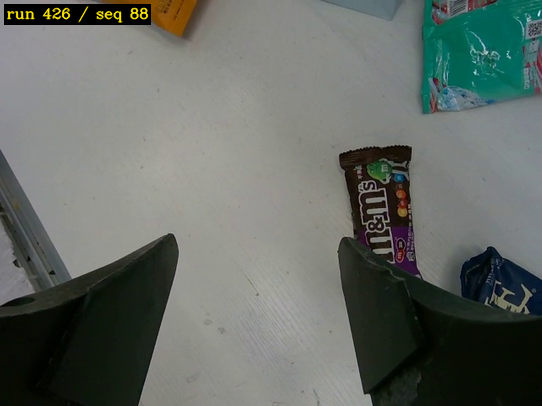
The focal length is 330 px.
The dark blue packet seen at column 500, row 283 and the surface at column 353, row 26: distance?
0.270 metres
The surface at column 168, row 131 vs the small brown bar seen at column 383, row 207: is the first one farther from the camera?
yes
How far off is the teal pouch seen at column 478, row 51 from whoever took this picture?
0.272 metres
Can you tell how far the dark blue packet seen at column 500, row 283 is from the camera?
0.247 metres
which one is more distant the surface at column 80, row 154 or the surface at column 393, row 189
the surface at column 80, row 154
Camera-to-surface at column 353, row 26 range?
0.331 metres
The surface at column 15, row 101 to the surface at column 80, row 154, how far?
0.133 metres
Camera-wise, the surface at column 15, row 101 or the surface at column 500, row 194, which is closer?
the surface at column 500, row 194
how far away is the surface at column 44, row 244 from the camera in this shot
0.371 metres
